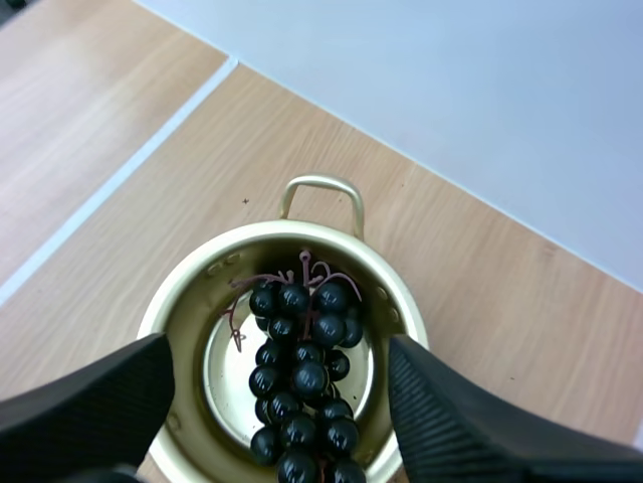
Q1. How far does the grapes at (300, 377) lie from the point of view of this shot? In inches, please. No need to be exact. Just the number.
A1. 9

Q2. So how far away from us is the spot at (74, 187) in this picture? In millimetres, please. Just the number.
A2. 335

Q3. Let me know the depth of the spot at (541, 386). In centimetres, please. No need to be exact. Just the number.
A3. 28

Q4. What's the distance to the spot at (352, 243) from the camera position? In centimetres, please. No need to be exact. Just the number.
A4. 24

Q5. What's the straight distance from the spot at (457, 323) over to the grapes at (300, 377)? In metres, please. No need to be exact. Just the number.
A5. 0.14

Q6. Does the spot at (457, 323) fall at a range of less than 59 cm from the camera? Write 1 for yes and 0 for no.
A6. 1

